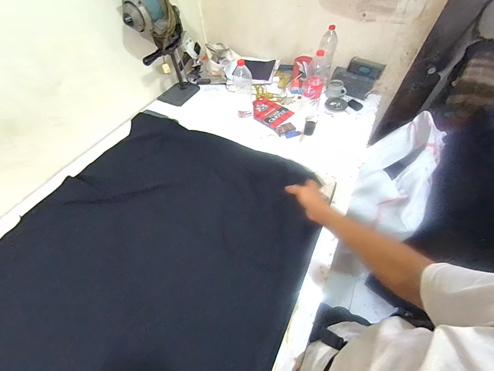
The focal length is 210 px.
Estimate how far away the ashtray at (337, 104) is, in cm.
119.6
